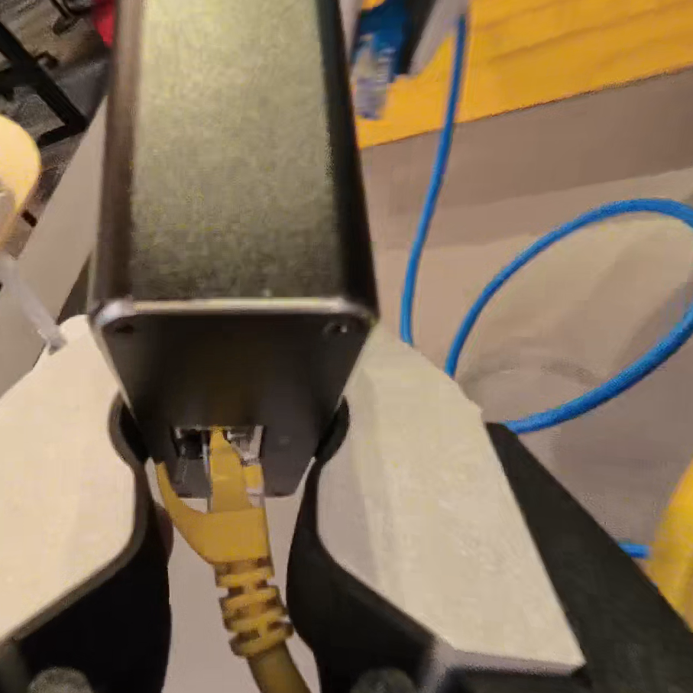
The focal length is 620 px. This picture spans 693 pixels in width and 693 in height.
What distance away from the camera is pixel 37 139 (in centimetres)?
268.7

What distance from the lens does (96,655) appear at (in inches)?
2.57

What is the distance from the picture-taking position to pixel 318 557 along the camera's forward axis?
0.236 ft

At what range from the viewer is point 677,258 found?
0.375 m

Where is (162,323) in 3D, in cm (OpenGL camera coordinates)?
(-1.8, 0.2, -5.7)

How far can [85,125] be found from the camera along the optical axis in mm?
2540

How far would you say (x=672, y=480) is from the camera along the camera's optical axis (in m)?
0.314

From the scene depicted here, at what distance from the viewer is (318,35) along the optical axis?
0.236 feet

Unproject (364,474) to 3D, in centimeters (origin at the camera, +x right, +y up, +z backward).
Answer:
(0.1, -1.7, -8.5)

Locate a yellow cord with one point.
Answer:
[241, 536]

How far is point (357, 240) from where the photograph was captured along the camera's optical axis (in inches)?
2.47
